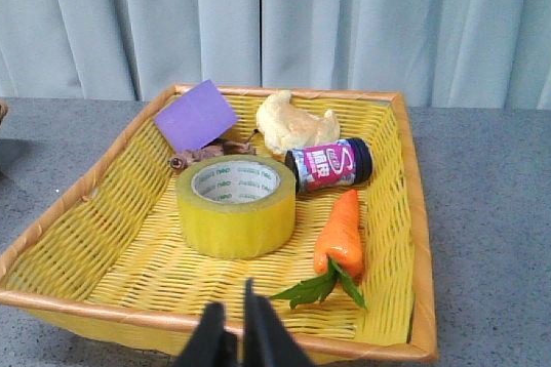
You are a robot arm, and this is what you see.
Query: What's the horizontal offset of the yellow basket seen at (110, 232) from the tool tip in this view? Use a full sentence.
Result: Relative to the jaws, the side-to-side position of the yellow basket seen at (110, 232) is 11.3 centimeters left.
Query: Is the tape seen at (234, 206) less than 18 centimeters from the gripper's fingertips?
Result: No
Query: What is the forward (approach-axis) distance from the jaw tips to the yellow basket seen at (110, 232)? Use a full sentence.
Result: The approach-axis offset between the TCP and the yellow basket seen at (110, 232) is 32.3 centimeters.
